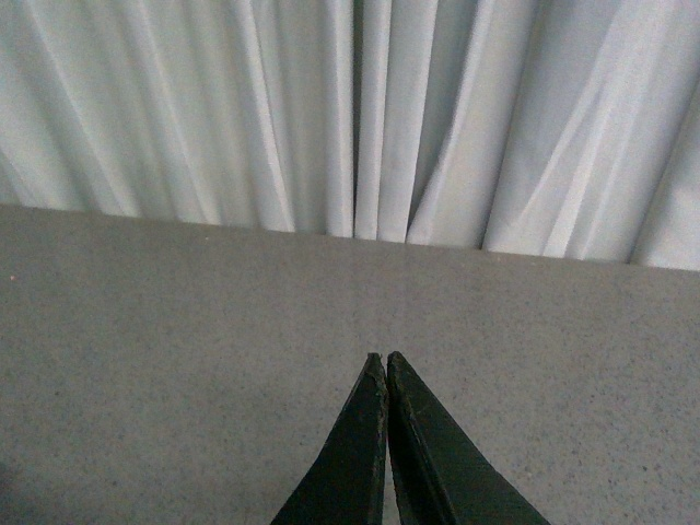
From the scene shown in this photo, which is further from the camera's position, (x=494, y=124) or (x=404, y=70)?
(x=494, y=124)

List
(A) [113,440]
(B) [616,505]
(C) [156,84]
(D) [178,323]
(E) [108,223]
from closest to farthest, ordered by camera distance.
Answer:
(B) [616,505]
(A) [113,440]
(D) [178,323]
(C) [156,84]
(E) [108,223]

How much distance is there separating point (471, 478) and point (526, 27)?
0.462 meters

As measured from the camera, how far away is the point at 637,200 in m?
0.503

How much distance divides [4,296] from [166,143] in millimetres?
269

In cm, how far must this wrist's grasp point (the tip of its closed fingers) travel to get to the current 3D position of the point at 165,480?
29.4

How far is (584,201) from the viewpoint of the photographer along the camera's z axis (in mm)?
497

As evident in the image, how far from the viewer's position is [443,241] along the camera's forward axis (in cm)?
58.5

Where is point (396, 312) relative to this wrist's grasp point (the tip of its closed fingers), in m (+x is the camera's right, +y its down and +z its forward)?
(0.042, 0.026, 0.374)

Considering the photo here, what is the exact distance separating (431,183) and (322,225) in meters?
0.172

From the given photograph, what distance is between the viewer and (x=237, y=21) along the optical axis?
0.464 meters

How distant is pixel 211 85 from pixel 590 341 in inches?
20.52

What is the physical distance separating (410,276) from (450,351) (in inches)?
5.14

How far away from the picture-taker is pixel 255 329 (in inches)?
17.89

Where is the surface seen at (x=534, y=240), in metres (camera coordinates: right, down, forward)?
(0.225, -0.034, 0.532)

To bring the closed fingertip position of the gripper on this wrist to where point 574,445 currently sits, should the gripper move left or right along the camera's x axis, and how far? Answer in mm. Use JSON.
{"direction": "right", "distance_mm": 166}

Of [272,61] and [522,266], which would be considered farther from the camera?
[522,266]

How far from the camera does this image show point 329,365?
1.350 feet

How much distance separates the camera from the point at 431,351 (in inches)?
16.67

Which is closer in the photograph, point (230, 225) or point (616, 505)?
point (616, 505)

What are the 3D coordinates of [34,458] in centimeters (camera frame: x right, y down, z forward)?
(-24.5, 14.9, 33.5)

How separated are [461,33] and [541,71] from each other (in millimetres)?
86

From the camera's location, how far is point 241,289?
514 mm

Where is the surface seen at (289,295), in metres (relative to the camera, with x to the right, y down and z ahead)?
(-0.070, 0.032, 0.502)

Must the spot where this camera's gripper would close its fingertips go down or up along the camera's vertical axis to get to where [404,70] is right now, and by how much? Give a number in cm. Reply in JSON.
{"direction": "up", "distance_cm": 22.2}

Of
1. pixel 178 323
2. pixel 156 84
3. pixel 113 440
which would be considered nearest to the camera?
pixel 113 440

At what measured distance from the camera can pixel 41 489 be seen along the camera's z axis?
315 millimetres
